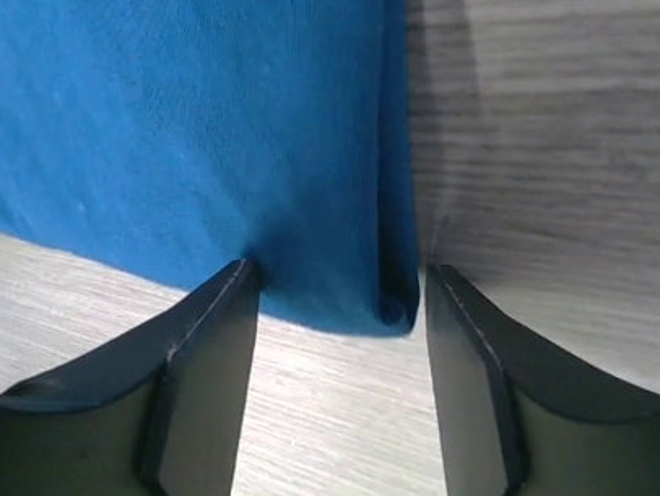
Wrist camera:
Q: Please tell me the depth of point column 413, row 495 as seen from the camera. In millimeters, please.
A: About 195 millimeters.
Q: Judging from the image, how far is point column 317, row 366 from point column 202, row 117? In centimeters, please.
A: 8.5 centimeters or so.
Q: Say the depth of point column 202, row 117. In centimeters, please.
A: Depth: 14.2 centimeters.
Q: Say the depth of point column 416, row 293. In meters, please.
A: Estimated at 0.144 meters.
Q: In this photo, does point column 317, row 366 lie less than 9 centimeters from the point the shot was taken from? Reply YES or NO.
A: NO
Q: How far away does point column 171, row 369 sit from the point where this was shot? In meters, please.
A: Approximately 0.084 meters.
